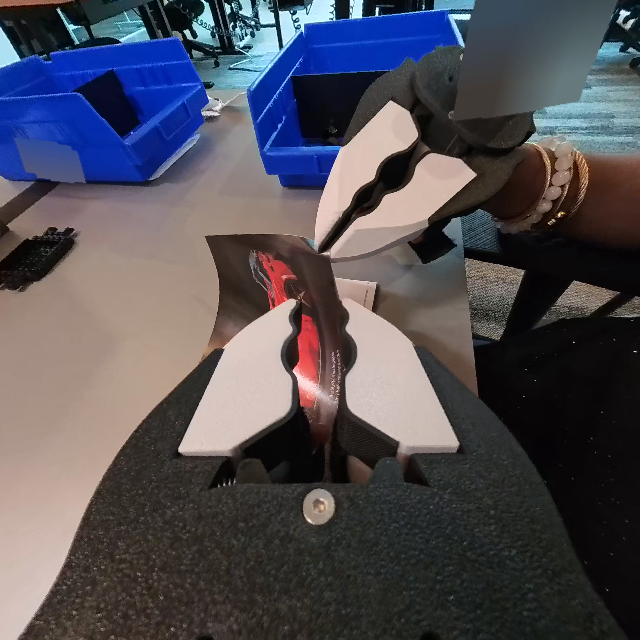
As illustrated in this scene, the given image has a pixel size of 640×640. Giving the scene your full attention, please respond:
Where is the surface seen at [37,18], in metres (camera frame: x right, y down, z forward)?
(-1.626, -1.735, 1.545)

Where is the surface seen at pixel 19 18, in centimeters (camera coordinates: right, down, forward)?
(-174.4, -174.6, 155.7)

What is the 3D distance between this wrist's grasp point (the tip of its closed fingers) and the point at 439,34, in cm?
51.6

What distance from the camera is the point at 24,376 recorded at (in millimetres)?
223

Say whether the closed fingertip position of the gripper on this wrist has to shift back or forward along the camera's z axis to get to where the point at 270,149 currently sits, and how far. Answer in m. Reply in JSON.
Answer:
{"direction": "forward", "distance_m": 0.160}

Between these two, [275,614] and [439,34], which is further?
[439,34]

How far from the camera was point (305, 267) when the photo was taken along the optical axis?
15.0 cm

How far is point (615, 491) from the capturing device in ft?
0.511

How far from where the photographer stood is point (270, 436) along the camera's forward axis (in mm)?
67

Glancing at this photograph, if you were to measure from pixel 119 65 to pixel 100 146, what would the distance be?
8.67 inches

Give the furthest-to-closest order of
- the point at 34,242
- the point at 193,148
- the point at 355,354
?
the point at 193,148, the point at 34,242, the point at 355,354

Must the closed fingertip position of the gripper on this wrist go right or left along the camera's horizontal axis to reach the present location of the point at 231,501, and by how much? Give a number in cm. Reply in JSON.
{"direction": "left", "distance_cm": 1.7}

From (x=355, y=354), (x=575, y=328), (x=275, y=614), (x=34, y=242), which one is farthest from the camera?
(x=34, y=242)

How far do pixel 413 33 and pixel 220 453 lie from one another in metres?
0.594

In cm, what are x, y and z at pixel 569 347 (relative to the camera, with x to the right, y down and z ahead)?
(23.2, 2.5, 24.9)

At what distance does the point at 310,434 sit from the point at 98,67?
65.2 cm

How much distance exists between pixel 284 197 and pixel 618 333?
357 millimetres

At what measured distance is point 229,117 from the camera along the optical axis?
499mm

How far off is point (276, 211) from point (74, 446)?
0.285m

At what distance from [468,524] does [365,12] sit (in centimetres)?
288.8

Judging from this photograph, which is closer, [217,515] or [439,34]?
[217,515]

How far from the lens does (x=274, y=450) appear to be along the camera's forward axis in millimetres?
70

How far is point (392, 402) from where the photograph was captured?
0.243 feet

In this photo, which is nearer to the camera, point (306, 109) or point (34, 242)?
point (34, 242)

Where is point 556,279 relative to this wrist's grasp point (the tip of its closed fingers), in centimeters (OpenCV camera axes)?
(30.3, -4.3, 20.0)

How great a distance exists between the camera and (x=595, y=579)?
0.463ft

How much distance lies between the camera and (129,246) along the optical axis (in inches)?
12.16
